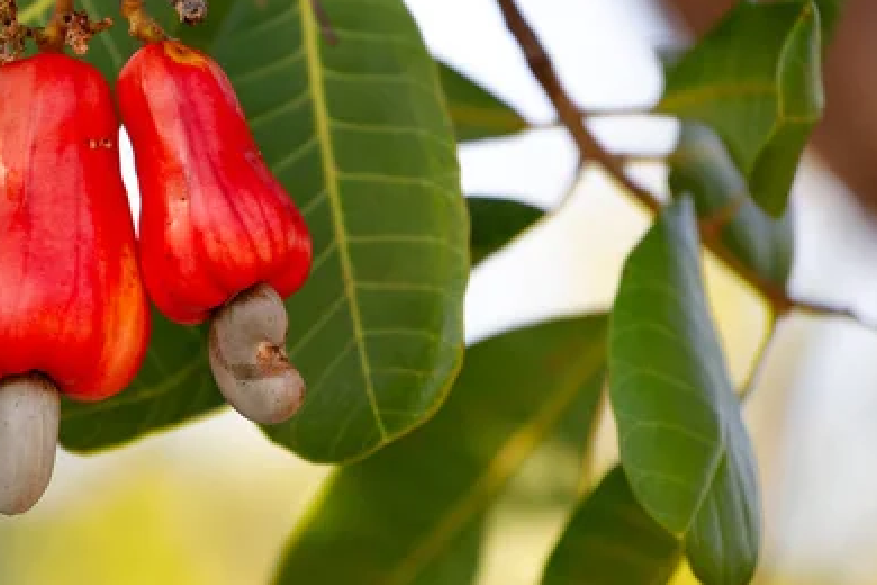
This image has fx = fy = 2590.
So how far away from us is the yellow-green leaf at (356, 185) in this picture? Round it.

~26 inches

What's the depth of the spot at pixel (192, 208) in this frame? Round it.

~22 inches

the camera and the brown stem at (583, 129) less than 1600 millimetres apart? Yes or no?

yes

